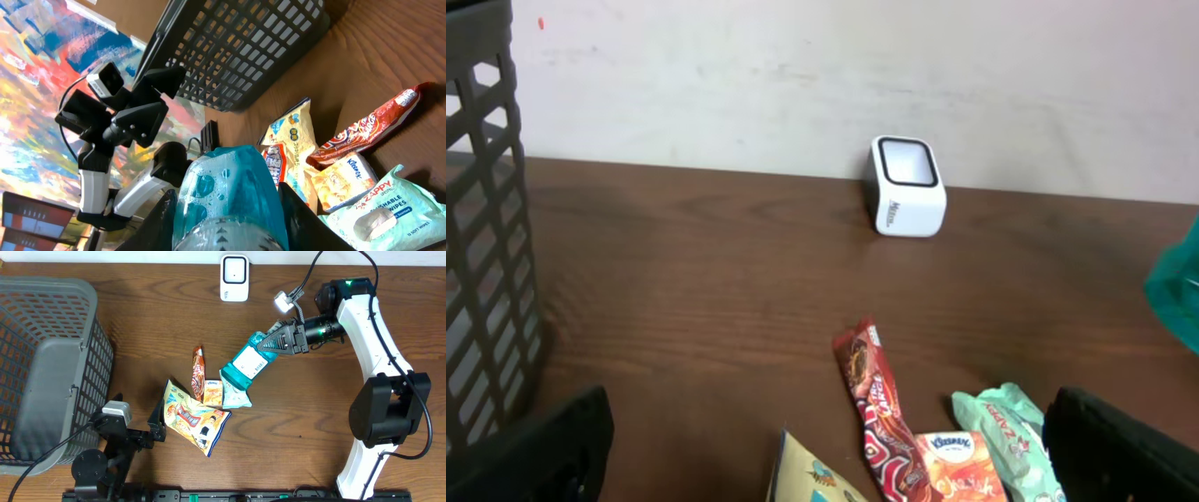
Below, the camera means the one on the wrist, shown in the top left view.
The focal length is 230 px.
The range from the camera to the spot at pixel <263, 16> is 0.415 metres.
The range from the camera to the bottle located at <226, 195> is 0.076 metres.
The range from the camera to the spot at pixel <239, 180> is 0.080 metres.
The range from the camera to the spot at pixel <434, 214> is 0.208 metres.
The range from the camera to the spot at pixel <379, 110> is 0.273 metres.
The range from the camera to the spot at pixel <411, 73> is 0.292 metres.
